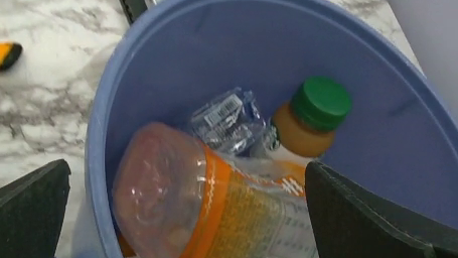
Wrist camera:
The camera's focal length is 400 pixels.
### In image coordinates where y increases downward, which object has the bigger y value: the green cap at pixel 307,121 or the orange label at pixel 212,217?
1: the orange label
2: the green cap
1

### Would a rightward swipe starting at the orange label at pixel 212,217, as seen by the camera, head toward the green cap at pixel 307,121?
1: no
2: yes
2

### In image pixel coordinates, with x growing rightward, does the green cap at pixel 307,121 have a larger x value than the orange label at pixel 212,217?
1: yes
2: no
1

